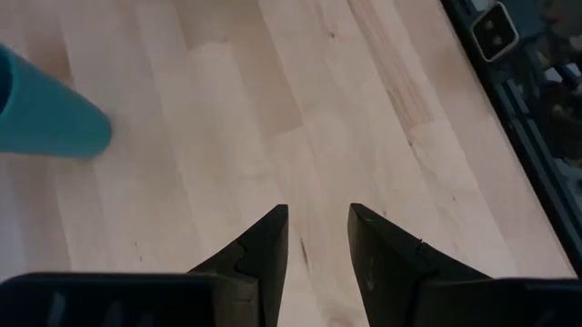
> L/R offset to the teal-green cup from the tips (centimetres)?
From here, 21.0 cm to the left.
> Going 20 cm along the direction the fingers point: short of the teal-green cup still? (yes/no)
No.
